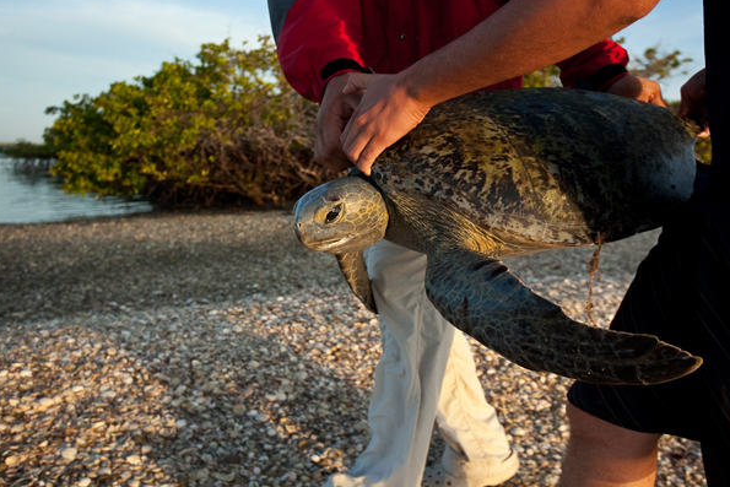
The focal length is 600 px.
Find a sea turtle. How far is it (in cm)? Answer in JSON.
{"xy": [515, 210], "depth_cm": 113.7}
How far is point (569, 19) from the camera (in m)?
0.906
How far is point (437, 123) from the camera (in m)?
1.220
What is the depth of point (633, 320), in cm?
113.9
